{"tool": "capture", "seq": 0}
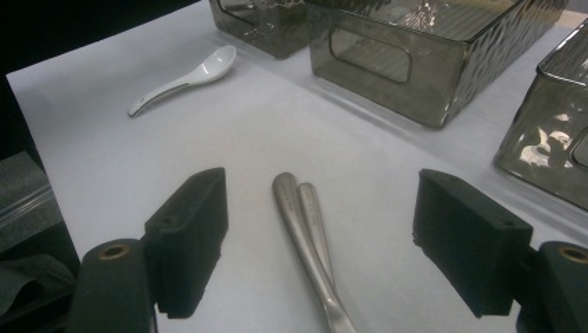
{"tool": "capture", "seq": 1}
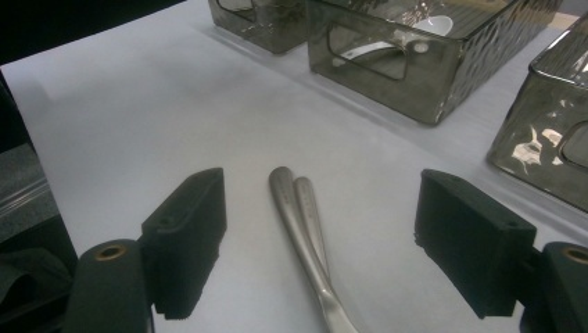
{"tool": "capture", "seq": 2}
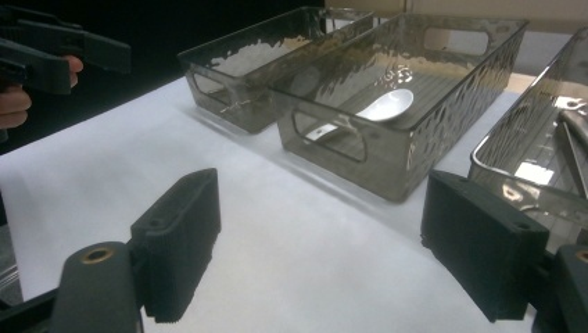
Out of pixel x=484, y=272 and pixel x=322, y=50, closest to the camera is pixel x=484, y=272.
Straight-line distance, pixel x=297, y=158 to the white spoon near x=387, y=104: 12 cm.
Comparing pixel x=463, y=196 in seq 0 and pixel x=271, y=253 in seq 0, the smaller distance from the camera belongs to pixel x=463, y=196 in seq 0.
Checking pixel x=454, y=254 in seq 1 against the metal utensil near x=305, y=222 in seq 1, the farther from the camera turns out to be the metal utensil near x=305, y=222 in seq 1.
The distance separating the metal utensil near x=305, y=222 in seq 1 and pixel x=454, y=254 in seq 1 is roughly 13 cm.
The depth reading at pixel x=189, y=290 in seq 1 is 7 cm.
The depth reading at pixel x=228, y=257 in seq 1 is 19 cm.
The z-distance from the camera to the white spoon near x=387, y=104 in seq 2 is 35 cm.
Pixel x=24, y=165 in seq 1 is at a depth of 122 cm.
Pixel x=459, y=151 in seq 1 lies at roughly 23 cm from the camera.
